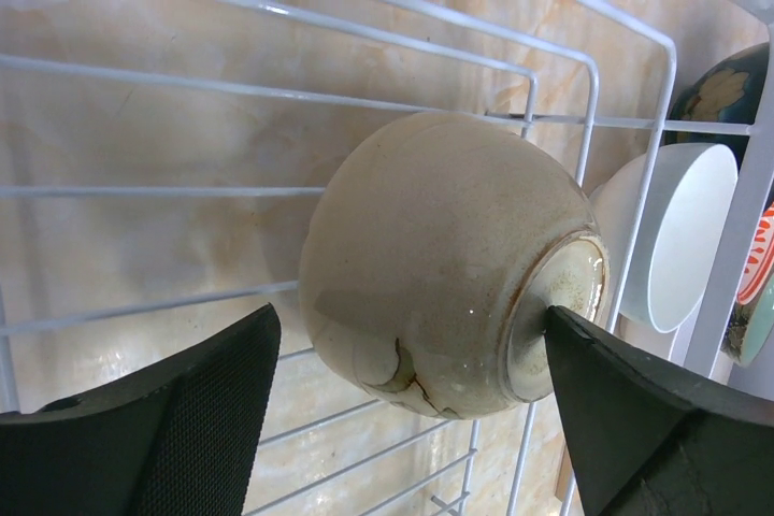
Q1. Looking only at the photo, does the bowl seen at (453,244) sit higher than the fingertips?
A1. yes

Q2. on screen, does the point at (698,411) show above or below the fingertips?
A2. below

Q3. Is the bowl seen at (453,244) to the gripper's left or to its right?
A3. right

